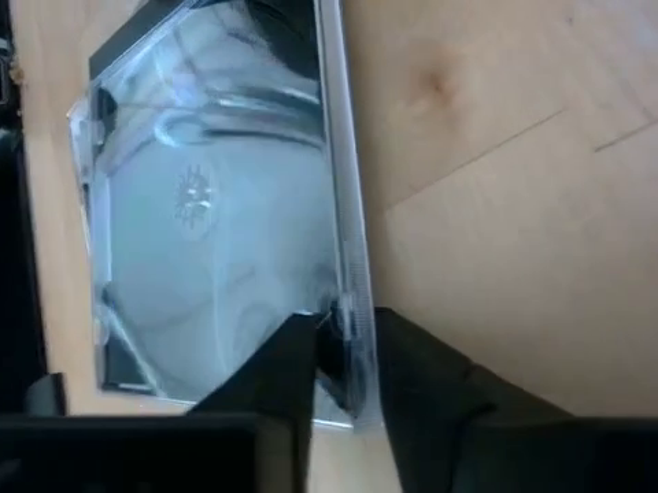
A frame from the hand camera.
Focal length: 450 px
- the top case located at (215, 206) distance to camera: 5 inches.
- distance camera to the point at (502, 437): 2 inches.
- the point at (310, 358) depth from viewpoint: 3 inches.
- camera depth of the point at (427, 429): 3 inches.
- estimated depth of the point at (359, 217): 4 inches.
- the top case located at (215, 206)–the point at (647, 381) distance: 4 inches.
